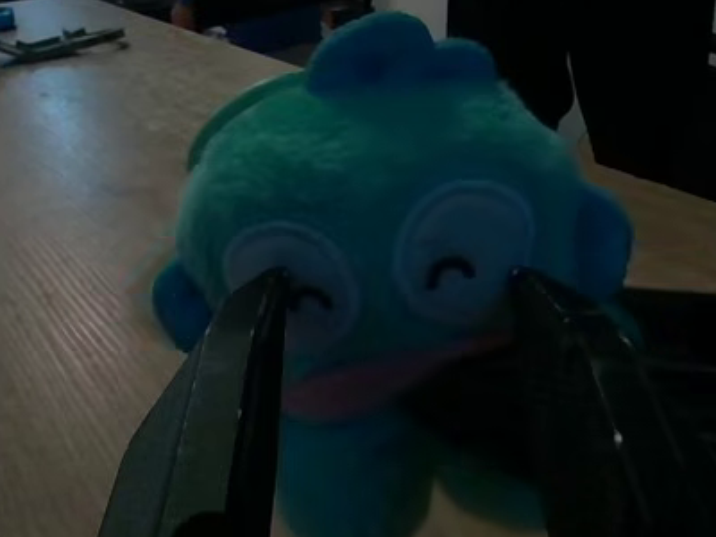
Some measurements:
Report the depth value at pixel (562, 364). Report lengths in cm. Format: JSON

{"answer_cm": 9.2}

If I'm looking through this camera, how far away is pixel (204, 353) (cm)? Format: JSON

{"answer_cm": 8.7}

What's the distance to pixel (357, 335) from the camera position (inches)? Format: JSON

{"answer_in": 4.7}

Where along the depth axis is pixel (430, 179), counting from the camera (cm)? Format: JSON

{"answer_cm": 11.3}

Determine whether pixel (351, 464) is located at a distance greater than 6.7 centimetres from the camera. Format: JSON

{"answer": true}

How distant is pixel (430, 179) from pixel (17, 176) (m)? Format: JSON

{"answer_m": 0.411}

